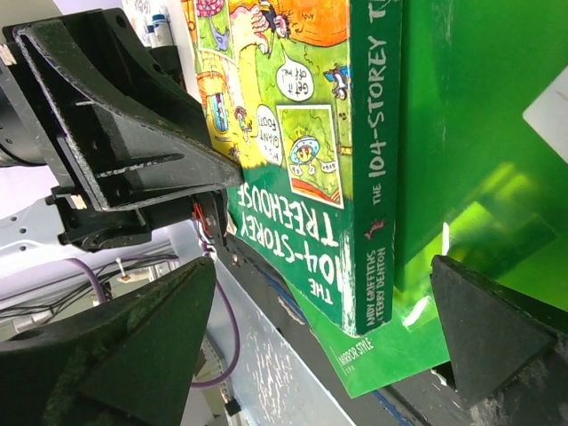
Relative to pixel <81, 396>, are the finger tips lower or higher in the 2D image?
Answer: higher
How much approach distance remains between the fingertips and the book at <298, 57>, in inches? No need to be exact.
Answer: 2
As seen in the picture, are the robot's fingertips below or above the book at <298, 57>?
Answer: below
